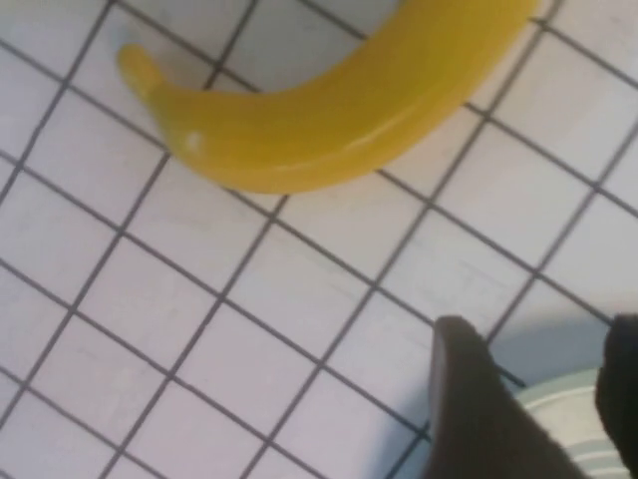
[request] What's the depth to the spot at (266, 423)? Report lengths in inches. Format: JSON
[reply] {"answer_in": 9.9}
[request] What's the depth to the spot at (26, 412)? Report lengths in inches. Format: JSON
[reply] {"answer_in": 10.2}
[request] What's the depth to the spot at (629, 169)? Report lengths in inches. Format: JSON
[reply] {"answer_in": 9.1}
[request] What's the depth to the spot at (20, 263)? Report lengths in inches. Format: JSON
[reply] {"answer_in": 10.0}
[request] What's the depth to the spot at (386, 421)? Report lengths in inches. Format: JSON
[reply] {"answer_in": 9.8}
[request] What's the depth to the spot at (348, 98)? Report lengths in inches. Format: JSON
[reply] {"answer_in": 8.1}
